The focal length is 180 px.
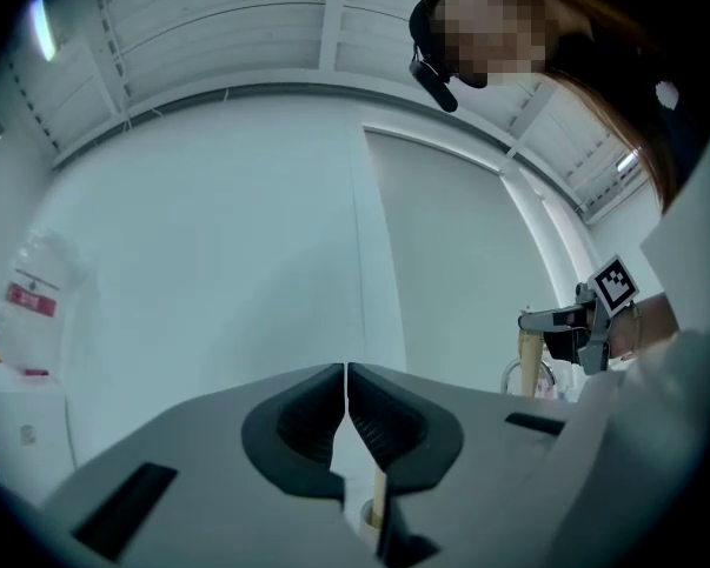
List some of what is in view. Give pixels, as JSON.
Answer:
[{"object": "beige stick", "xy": [377, 496]}]

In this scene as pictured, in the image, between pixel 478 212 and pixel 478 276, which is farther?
pixel 478 212

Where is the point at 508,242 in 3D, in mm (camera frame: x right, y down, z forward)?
(1139, -297, 1079)

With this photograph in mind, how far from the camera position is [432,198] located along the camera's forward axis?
101.4 centimetres

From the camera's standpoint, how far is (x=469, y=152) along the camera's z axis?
4.513 feet

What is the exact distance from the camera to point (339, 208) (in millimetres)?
582

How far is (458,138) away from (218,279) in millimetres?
2102

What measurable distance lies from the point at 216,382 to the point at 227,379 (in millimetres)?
34

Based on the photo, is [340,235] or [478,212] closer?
[340,235]

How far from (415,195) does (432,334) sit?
795 millimetres

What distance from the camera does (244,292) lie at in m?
0.421

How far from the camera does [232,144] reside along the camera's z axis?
2.046ft

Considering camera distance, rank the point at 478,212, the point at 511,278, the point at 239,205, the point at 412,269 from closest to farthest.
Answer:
the point at 239,205
the point at 412,269
the point at 511,278
the point at 478,212

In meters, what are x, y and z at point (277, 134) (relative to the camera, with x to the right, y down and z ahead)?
(-0.393, -0.772, 0.698)

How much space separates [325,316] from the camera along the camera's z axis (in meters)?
0.446

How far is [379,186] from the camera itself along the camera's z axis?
36.97 inches

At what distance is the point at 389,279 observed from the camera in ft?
1.713

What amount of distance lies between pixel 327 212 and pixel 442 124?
1.645 meters
